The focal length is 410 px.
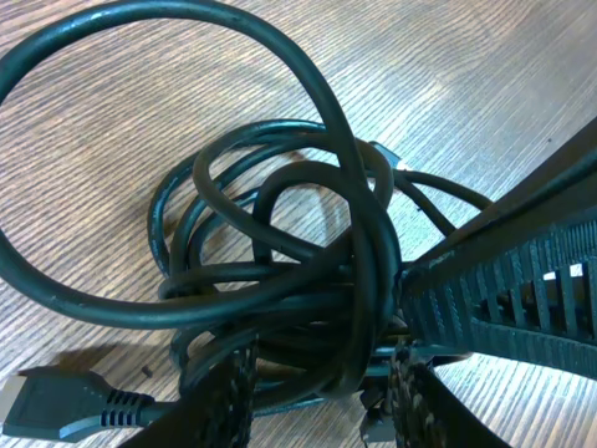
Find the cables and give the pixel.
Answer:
(360,249)

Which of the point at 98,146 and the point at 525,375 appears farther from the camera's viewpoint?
the point at 525,375

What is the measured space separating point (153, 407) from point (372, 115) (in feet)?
0.574

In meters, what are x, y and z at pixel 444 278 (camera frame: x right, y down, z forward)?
(0.032, 0.012, 0.086)

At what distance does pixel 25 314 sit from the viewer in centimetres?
14.7

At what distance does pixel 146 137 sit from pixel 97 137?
18 mm

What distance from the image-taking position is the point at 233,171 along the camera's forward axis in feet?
0.594

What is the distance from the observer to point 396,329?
115 millimetres

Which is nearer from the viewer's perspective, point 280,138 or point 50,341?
point 50,341

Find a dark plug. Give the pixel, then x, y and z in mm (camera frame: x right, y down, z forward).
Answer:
(55, 401), at (-75, 55, 130)

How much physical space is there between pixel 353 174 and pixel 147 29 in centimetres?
14.1

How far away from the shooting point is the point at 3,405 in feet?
0.437

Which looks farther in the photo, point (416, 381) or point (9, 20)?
point (9, 20)

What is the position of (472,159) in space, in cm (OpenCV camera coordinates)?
(11.1, -4.1, 24.9)

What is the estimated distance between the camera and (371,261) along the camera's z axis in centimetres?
9.2

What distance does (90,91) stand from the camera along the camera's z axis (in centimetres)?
16.9

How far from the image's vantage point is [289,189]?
0.196 metres

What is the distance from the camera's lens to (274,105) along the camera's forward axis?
0.201 meters

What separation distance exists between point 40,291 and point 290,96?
5.87 inches
